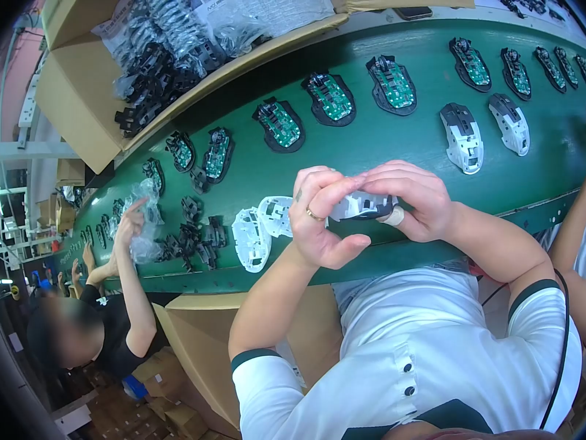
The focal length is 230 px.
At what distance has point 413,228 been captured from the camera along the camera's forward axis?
0.753 ft

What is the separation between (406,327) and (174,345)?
647mm

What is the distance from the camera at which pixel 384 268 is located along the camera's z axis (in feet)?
1.130

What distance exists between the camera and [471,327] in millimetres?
206

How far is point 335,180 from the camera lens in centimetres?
23.4

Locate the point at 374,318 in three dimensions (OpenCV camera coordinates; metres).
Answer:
(0.139, 0.169, 0.343)

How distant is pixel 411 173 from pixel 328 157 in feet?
0.584

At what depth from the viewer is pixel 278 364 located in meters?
0.290

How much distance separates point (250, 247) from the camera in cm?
42.0

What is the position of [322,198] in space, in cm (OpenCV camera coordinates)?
(2.9, -2.2, 22.2)

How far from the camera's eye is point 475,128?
24.1 cm

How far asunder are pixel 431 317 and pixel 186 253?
1.735 ft

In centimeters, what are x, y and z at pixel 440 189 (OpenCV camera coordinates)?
(16.1, -3.3, 20.7)

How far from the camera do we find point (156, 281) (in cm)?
58.1

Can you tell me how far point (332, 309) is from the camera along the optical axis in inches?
19.38

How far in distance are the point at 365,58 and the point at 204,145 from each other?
376 mm

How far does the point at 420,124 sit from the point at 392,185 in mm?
183

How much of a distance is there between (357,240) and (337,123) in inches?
9.26
